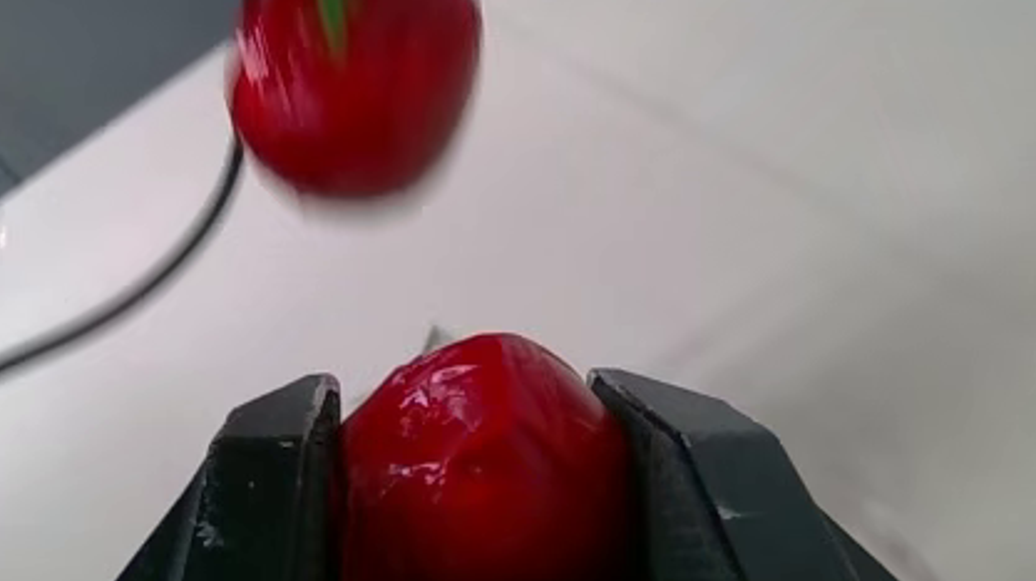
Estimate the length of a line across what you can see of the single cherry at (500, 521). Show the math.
Physical size ≈ 2.5 cm
Opposite edges: (339, 521), (634, 521)
Size in the image = 634 - 339 = 295 px
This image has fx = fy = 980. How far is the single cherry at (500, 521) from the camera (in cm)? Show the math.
Distance = focal length × physical size / size in the image = 980 × 2.5 / 295 = 8.3 cm
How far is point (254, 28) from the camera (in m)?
0.100
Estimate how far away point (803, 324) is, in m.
0.328
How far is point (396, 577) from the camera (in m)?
0.079
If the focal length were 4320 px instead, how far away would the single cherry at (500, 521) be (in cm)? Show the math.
Distance = focal length × physical size / size in the image = 4320 × 2.5 / 295 = 36.6 cm
